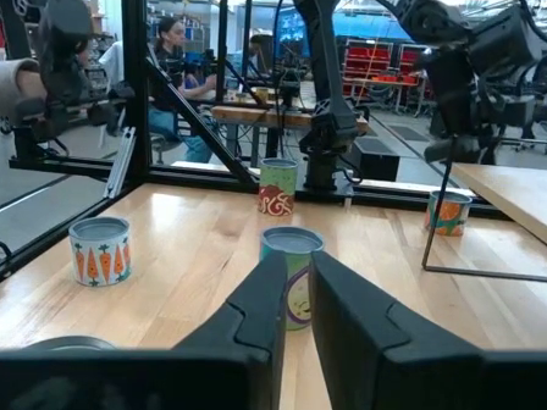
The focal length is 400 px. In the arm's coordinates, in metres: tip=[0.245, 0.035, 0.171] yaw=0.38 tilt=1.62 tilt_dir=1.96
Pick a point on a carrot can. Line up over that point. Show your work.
Carrot can: pixel (99, 233)
Spot straight below the gripper: below the image
Gap right in the image ~ -0.188 m
Gap up in the image ~ 0.311 m
Image right, in the arm's axes = (cos(yaw), sin(yaw)) = (cos(0.38), sin(0.38)) = (0.929, 0.371)
Image up, in the arm's axes = (-sin(yaw), cos(yaw)) = (-0.371, 0.929)
Move = gap right * image right + gap up * image up = -0.188 * (0.929, 0.371) + 0.311 * (-0.371, 0.929) = (-0.290, 0.219) m
Target = tip + move = (0.245, 0.035) + (-0.290, 0.219) = (-0.045, 0.254) m
Distance to move = sqrt((-0.290)**2 + 0.219**2) = 0.363 m
Lined up to begin with (within 0.02 m)? 0.363 >= 0.02, so no
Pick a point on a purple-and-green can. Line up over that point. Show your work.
Purple-and-green can: pixel (297, 240)
Spot straight below the gripper: below the image
Gap right in the image ~ 0.028 m
Gap up in the image ~ 0.261 m
Image right, in the arm's axes = (cos(yaw), sin(yaw)) = (cos(0.38), sin(0.38)) = (0.929, 0.371)
Image up, in the arm's axes = (-sin(yaw), cos(yaw)) = (-0.371, 0.929)
Move = gap right * image right + gap up * image up = 0.028 * (0.929, 0.371) + 0.261 * (-0.371, 0.929) = (-0.071, 0.253) m
Target = tip + move = (0.245, 0.035) + (-0.071, 0.253) = (0.174, 0.288) m
Distance to move = sqrt((-0.071)**2 + 0.253**2) = 0.263 m
Lined up to begin with (within 0.02 m)? 0.263 >= 0.02, so no
